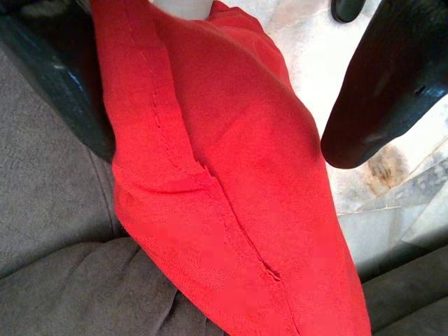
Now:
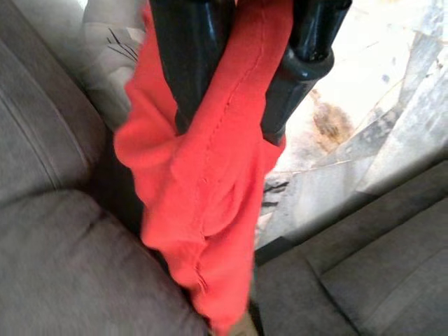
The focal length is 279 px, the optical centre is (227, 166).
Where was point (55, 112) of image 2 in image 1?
hidden
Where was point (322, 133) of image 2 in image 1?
[373, 174]
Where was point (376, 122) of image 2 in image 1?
[433, 168]
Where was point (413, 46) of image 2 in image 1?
out of view
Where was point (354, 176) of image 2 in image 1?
[402, 224]
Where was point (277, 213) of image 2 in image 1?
hidden
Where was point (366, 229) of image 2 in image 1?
[418, 289]
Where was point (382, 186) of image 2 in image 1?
[430, 238]
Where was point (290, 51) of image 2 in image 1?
moved
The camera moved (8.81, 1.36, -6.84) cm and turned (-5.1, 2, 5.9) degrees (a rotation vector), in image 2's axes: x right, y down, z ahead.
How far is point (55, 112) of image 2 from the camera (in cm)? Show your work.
Match in image 1: hidden, so can't triangulate
Estimated depth ≈ 29.3 cm
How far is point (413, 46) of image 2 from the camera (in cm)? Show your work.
Match in image 1: out of view, so can't triangulate
Estimated depth ≈ 80.3 cm
